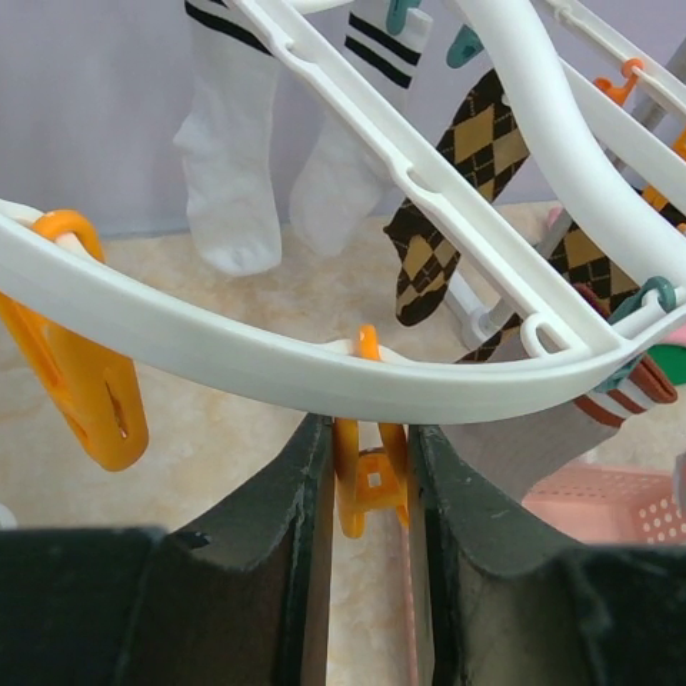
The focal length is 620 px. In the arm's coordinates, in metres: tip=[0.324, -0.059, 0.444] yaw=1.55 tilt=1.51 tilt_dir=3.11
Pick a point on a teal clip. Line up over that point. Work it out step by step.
Teal clip: pixel (658, 285)
Going straight down, the gripper lands at: (226, 682)
Gap right in the image ≈ 0.092 m
Gap up in the image ≈ 0.059 m
Image right, in the arm's axes = (cos(yaw), sin(yaw)) = (cos(1.55), sin(1.55)) = (0.021, 1.000)
Image up, in the arm's axes = (-sin(yaw), cos(yaw)) = (-1.000, 0.021)
Move = gap right * image right + gap up * image up = 0.092 * (0.021, 1.000) + 0.059 * (-1.000, 0.021) = (-0.057, 0.093) m
Goal = tip + move = (0.324, -0.059) + (-0.057, 0.093) = (0.267, 0.034) m
Distance to move = sqrt((-0.057)^2 + 0.093^2) = 0.109 m
Already lined up (within 0.02 m)? 0.109 >= 0.02, so no
